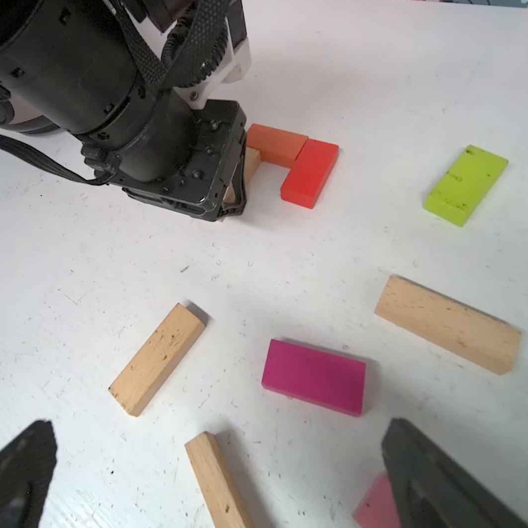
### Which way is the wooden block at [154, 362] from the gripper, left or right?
Should be left.

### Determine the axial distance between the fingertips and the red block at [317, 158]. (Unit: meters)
That'd be 0.236 m.

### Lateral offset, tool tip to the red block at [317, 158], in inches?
3.3 in to the right or so.

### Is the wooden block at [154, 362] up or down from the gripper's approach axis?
You'd move down.

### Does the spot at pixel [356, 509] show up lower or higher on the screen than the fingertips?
The spot at pixel [356, 509] is lower in the image.

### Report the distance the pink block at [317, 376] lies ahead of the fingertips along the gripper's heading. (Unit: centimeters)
9.2 cm from the fingertips.

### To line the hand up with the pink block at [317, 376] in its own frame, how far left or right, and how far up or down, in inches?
Move 2.4 in to the right and 2.9 in down.

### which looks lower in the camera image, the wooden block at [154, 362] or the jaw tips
In the camera image, the jaw tips appear lower than the wooden block at [154, 362].

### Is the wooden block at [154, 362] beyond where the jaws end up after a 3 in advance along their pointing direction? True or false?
True

